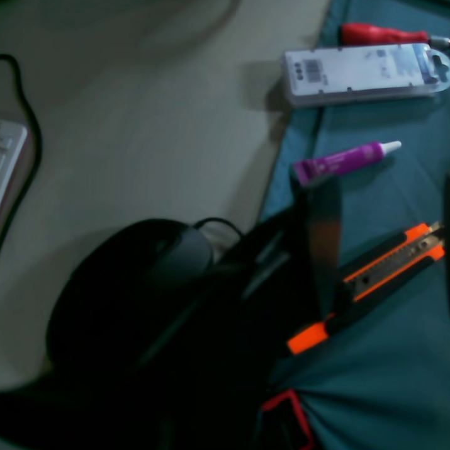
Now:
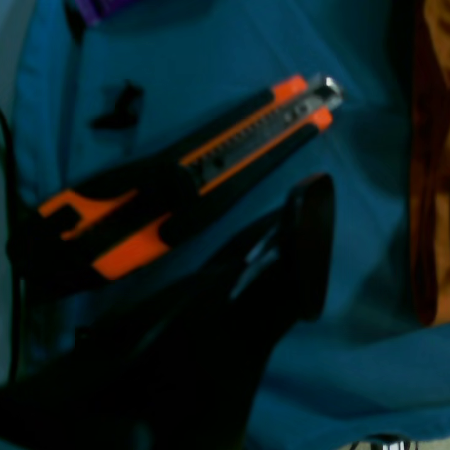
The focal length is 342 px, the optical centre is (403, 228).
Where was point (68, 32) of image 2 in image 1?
[293, 195]
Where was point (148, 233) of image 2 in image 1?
[319, 326]
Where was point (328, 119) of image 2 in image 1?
[441, 253]
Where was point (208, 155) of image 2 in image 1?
[360, 276]
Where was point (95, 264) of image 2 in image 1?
[288, 342]
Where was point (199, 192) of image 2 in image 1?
[353, 299]
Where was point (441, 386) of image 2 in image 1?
out of view
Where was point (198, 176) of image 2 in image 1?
[353, 289]
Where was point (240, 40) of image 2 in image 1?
[388, 198]
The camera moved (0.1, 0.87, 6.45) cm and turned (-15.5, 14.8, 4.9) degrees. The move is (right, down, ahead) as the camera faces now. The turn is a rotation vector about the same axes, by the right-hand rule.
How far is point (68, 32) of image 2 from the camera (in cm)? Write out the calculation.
Same point in image 1: (293, 195)
Lens distortion: too large to triangulate
Depth ≈ 15.1 cm
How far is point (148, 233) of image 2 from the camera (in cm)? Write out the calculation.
Same point in image 1: (319, 326)
Lens distortion: small
Without the rotation = (319, 326) rotated by (15.5, -14.8, -4.9) degrees = (228, 246)
Disparity in x = 228 − 148 = 80 px
Pixels from centre = 228 − 403 = -175 px
Depth = (focal length × move right − pixels from centre × move ahead) ÷ disparity = (342 × 0.1 − (-175) × 6.45) ÷ 80 = (34.2 − (-1128.75)) ÷ 80 = 1162.95 ÷ 80 = 14.5 cm
